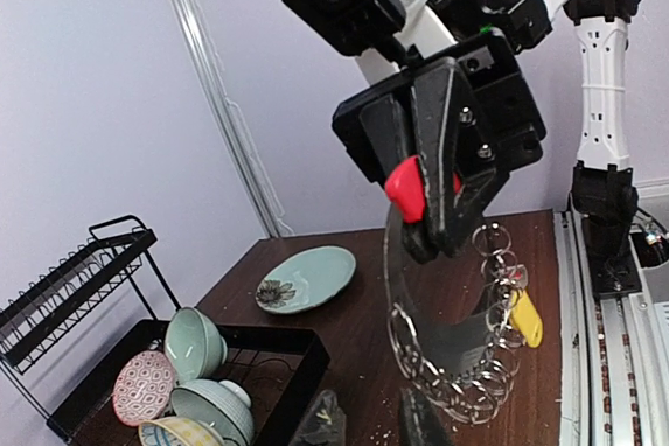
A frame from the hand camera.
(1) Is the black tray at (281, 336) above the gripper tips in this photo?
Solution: yes
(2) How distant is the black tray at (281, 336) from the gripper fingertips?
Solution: 449mm
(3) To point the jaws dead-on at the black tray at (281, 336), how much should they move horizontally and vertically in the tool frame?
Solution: left: 124mm and down: 290mm
